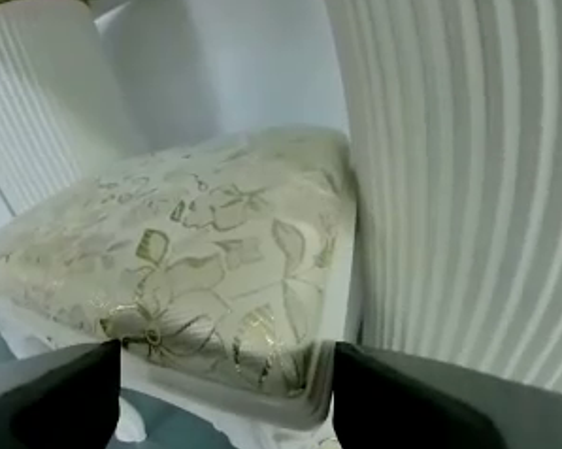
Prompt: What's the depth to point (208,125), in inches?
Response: 25.8 in.

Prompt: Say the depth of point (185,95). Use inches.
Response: 24.6 in.

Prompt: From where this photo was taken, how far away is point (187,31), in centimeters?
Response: 53.8 cm.

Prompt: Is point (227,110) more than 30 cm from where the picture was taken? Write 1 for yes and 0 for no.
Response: 1

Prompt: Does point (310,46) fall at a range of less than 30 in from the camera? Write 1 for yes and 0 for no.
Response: 1

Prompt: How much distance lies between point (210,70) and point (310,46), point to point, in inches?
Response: 9.4 in.

